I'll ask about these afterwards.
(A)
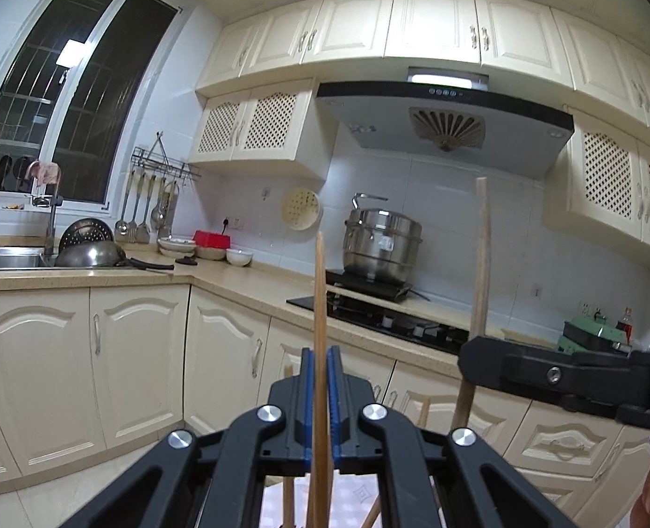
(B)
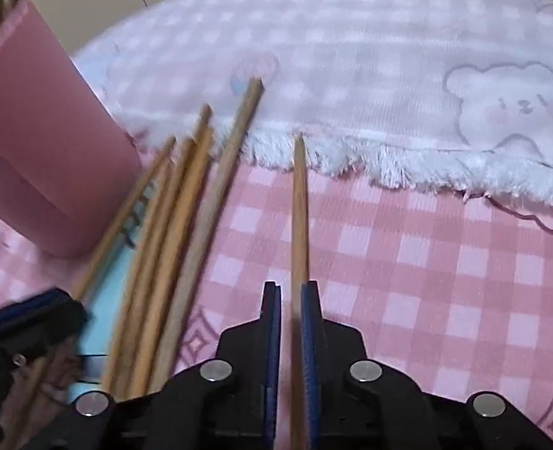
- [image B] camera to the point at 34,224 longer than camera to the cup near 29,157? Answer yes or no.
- Yes.
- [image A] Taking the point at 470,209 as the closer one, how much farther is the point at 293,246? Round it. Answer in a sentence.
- The point at 293,246 is 14 inches farther back.
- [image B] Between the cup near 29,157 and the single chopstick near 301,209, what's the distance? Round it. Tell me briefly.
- Around 5 inches, point to point.
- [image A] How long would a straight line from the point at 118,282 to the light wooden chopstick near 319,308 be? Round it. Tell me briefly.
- ~35 inches
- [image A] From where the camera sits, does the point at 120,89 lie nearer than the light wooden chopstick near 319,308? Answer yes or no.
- No.
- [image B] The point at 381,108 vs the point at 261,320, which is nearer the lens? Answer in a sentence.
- The point at 261,320 is in front.
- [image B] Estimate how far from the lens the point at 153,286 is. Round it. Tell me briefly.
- Roughly 6 inches from the viewpoint.
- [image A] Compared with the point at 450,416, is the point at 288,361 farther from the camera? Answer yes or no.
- Yes.
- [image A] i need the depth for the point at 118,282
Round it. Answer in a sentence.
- The camera is 30 inches from the point at 118,282.
